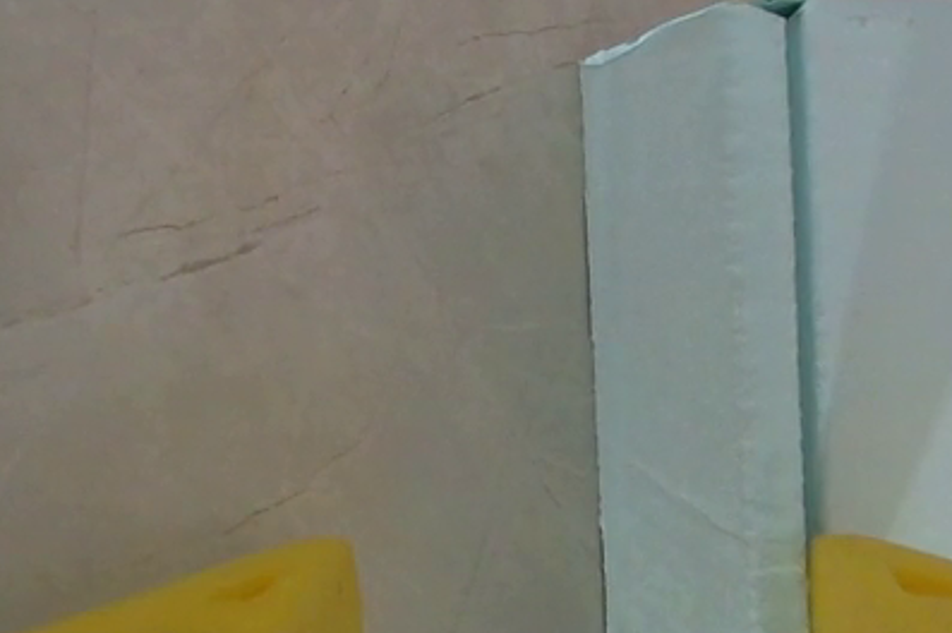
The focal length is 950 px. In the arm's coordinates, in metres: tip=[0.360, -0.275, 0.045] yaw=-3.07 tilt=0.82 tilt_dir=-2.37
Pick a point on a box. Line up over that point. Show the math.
Box: at (694, 420)
Going straight down, the gripper lands at: (443, 531)
Gap right in the picture ≈ 0.012 m
Gap up in the picture ≈ 0.016 m
Picture right, in the arm's axes = (cos(yaw), sin(yaw)) = (cos(-3.07), sin(-3.07)) = (-0.997, -0.072)
Picture up, in the arm's axes = (-sin(yaw), cos(yaw)) = (0.072, -0.997)
Move = gap right * picture right + gap up * picture up = 0.012 * (-0.997, -0.072) + 0.016 * (0.072, -0.997) = (-0.011, -0.017) m
Target = tip + move = (0.360, -0.275) + (-0.011, -0.017) = (0.349, -0.292) m
Distance to move = sqrt((-0.011)^2 + (-0.017)^2) = 0.02025 m
Lined up before the move (within 0.02 m)? 0.02025 >= 0.02, so no
